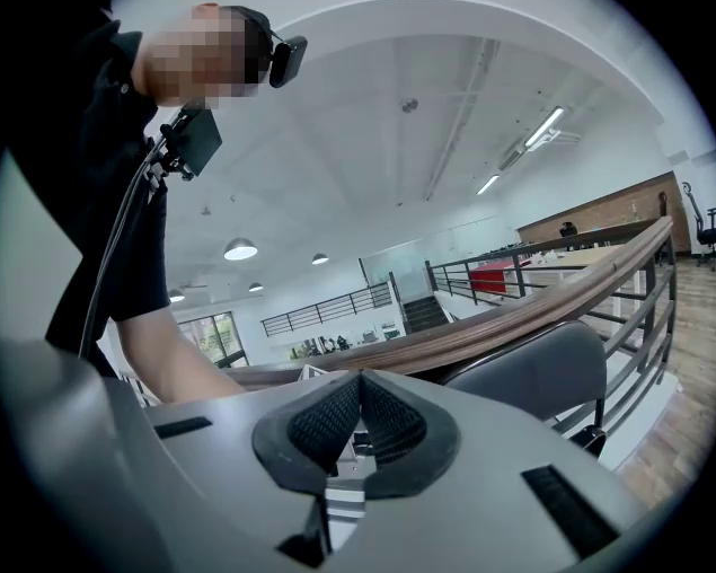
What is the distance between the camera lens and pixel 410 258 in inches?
232.95

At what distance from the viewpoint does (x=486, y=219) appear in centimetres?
508.6

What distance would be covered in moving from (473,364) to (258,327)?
8047 millimetres

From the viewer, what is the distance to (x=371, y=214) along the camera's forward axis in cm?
576.2

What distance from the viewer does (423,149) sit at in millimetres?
2951

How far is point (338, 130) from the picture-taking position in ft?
7.115

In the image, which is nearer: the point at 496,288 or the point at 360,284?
the point at 496,288

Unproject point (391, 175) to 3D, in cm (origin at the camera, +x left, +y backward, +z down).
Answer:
(-83.4, -374.6, -277.7)

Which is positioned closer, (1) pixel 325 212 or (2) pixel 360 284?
(1) pixel 325 212

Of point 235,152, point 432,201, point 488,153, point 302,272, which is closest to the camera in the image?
point 235,152

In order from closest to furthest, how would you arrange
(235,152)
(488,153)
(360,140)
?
1. (235,152)
2. (360,140)
3. (488,153)

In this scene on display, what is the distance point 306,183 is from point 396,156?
2.028m

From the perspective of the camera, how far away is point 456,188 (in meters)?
4.822

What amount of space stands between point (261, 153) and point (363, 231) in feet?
13.809

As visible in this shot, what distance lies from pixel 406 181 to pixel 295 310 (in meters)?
5.940

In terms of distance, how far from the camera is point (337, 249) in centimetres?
612.8

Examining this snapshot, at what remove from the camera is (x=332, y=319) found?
6.330 meters

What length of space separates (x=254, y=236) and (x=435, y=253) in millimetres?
5892

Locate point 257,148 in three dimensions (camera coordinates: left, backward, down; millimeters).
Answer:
(1561, -1975, -2135)

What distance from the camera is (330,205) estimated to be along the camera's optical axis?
437.4 centimetres

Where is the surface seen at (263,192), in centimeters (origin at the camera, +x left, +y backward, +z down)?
(193.2, -294.5, -191.4)

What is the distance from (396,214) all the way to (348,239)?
6.302 feet
